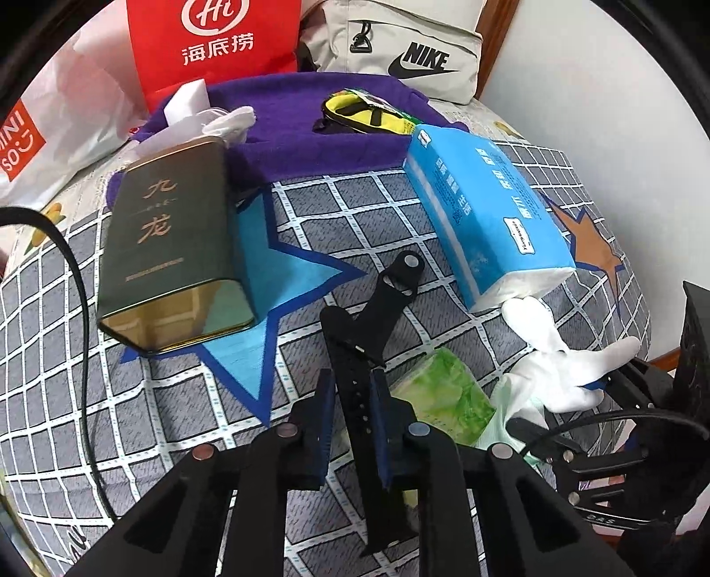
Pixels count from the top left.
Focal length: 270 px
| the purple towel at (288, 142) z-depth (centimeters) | 18 |
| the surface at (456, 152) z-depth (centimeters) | 18 |
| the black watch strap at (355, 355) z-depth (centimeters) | 15 |
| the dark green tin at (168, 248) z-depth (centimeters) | 10 |
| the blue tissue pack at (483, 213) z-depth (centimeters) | 15 |
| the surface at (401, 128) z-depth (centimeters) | 22 |
